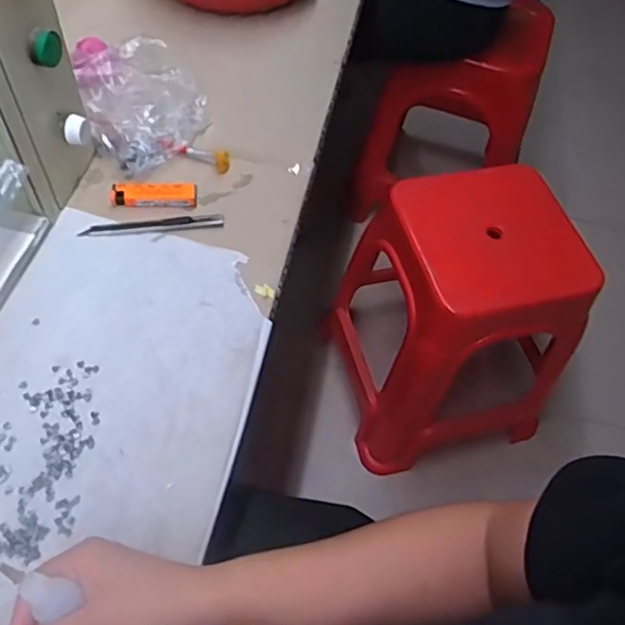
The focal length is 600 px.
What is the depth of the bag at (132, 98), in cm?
60.9
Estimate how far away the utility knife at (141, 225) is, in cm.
58.1
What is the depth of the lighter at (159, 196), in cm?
59.2
